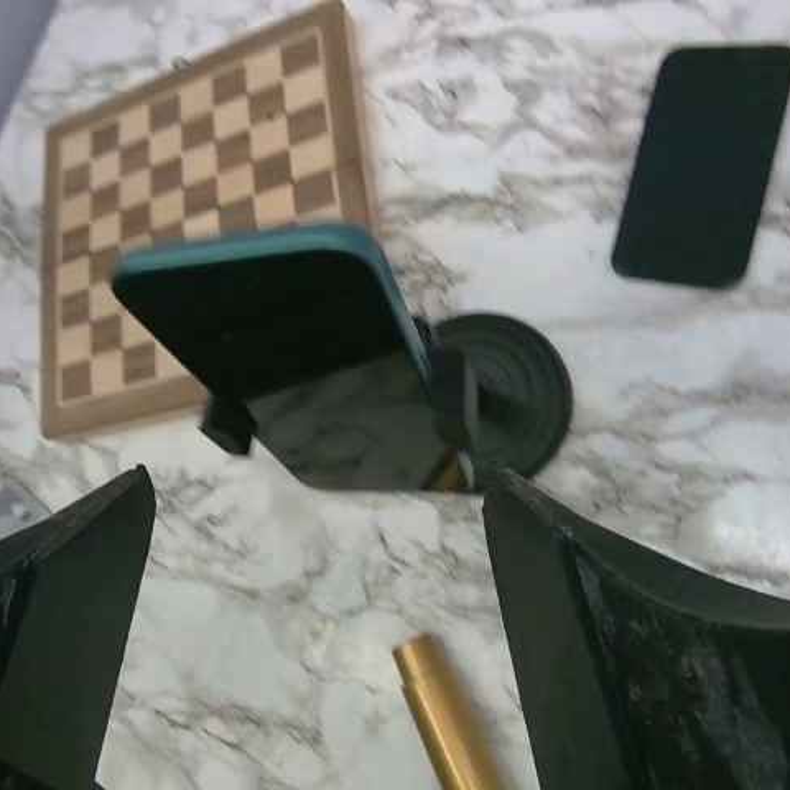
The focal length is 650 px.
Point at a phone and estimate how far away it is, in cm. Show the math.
Location: (718, 107)
Edge pixels: (640, 145), (768, 176)
Size in the image = √((768 - 640)² + (176 - 145)²) = 132 px
True size ≈ 7.1 cm
Depth = focal length × true size / size in the image = 650 × 7.1 / 132 = 35.0 cm
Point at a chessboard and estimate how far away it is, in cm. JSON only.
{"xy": [246, 139], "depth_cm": 48.0}
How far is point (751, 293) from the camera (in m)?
0.352
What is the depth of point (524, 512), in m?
0.114
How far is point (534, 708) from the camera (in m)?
0.110
